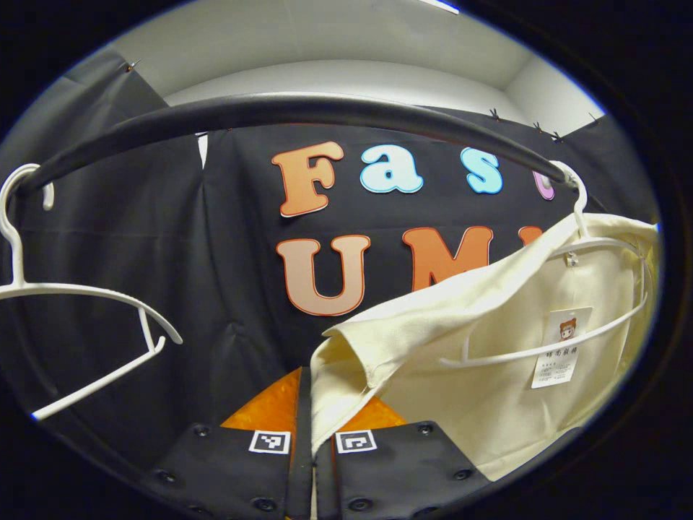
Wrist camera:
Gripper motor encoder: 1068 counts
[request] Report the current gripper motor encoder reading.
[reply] The gripper motor encoder reads 1068 counts.
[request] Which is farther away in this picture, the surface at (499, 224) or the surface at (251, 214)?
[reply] surface at (251, 214)
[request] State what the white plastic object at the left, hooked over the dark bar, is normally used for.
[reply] Hanging up clothes.
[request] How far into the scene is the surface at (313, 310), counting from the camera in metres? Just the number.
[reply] 0.912
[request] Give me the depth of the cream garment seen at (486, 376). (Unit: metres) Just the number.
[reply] 0.161
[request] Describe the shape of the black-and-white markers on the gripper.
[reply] They are roughly square, with blocky patterns inside.
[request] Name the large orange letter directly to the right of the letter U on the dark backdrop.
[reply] The letter M.
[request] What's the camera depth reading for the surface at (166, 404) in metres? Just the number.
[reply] 0.409
